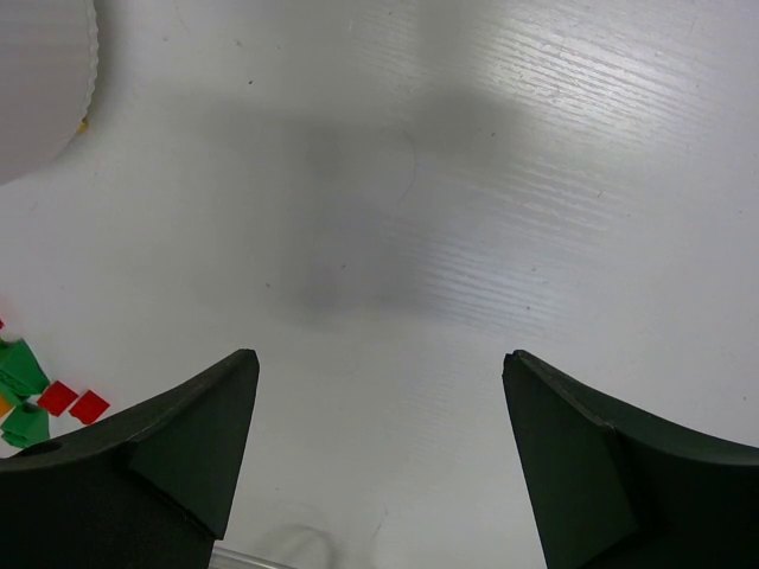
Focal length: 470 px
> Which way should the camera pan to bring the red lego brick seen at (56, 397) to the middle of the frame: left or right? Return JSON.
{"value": "left"}
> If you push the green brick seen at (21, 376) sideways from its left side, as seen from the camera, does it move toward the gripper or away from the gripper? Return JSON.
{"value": "toward the gripper"}
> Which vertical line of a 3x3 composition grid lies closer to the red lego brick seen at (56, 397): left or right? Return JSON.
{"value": "left"}
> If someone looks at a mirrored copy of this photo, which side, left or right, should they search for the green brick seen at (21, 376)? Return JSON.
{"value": "right"}
